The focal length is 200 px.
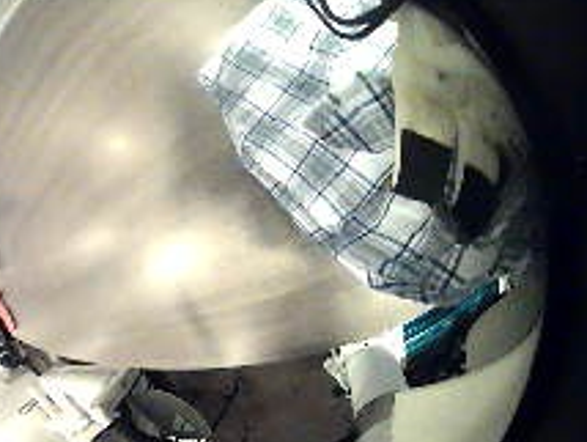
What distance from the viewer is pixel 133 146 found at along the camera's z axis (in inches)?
7.98

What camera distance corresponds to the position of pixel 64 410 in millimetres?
569

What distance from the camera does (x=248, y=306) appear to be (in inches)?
9.61

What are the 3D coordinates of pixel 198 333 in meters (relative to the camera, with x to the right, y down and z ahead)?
(-0.122, 0.163, 0.246)

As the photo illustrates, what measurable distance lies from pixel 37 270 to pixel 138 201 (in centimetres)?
38.8

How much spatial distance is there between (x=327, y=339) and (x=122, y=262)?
1.028ft

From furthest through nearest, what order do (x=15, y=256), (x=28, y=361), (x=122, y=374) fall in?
1. (x=28, y=361)
2. (x=122, y=374)
3. (x=15, y=256)

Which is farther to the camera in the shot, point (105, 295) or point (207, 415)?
point (207, 415)

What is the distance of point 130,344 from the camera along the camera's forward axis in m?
0.243

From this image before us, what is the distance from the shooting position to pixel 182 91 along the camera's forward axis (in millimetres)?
202

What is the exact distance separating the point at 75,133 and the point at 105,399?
1.450m

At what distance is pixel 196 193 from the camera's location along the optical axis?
219 mm

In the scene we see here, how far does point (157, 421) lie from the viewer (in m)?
0.679

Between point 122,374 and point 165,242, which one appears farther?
point 122,374

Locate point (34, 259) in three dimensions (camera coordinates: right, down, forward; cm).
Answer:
(-55.6, 6.3, 19.7)

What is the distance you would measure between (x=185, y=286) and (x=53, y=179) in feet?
1.035

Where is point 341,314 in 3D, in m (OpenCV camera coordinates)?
(0.066, 0.108, 0.254)

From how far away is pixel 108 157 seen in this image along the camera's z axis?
20.0cm

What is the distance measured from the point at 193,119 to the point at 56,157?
269mm

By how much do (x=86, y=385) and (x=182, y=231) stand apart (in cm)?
178.3

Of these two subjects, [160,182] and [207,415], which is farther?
[207,415]

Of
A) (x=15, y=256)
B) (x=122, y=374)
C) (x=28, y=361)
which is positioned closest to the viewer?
(x=15, y=256)

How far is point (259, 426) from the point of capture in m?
1.252
